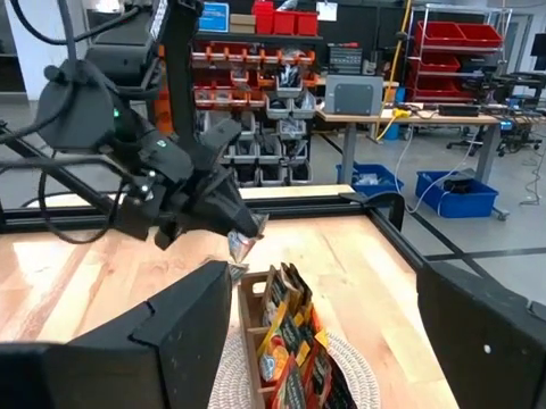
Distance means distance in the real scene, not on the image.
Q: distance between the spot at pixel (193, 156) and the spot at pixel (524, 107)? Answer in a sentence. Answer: As the crow flies, the spot at pixel (193, 156) to the spot at pixel (524, 107) is 3.12 m.
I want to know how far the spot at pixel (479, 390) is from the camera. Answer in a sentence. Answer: The spot at pixel (479, 390) sits 0.07 m from the camera.
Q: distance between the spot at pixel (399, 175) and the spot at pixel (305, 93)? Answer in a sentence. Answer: distance from the spot at pixel (399, 175) to the spot at pixel (305, 93) is roughly 1.45 m
